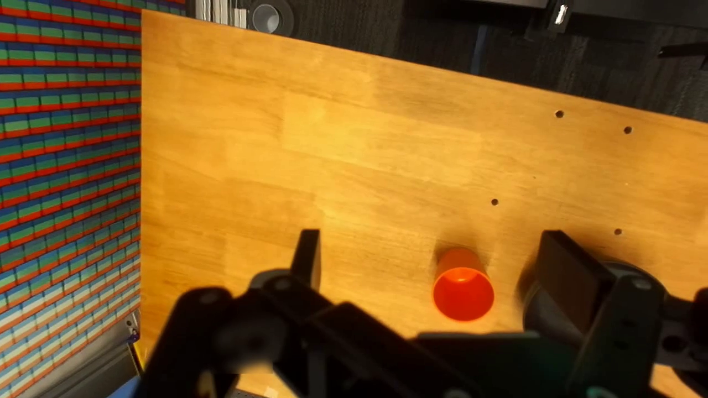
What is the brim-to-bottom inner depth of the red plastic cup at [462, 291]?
About 0.070m
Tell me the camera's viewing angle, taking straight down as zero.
About 22 deg
